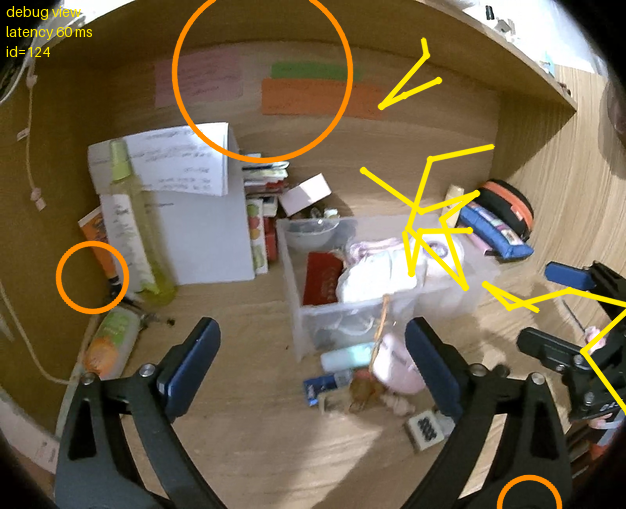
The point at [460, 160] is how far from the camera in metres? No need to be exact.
0.42 m
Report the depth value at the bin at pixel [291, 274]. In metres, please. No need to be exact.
0.22 m
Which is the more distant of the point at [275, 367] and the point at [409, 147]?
the point at [409, 147]
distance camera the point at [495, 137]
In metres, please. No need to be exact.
0.40 m
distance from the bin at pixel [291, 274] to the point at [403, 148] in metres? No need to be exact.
0.33 m
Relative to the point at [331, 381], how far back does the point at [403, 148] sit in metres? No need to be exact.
0.20 m
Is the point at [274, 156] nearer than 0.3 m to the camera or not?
no
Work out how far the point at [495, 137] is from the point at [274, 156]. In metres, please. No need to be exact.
0.51 m
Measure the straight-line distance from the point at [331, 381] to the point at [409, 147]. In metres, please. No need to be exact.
0.41 m
